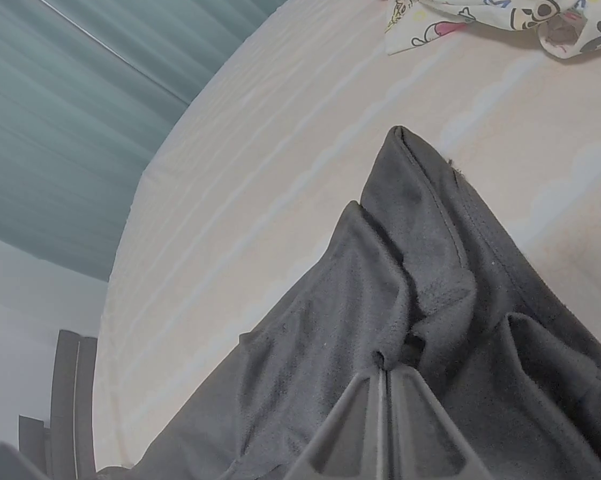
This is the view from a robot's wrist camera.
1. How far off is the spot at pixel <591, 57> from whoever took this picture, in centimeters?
That's 8.3 centimeters.
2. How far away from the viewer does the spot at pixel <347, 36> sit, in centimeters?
Its depth is about 30.4 centimeters.
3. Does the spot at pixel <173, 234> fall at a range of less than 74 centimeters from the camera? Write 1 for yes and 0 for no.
1
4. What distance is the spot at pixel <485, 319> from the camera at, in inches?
Roughly 3.6 inches from the viewpoint.
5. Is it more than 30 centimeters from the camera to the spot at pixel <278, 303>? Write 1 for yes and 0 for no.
0
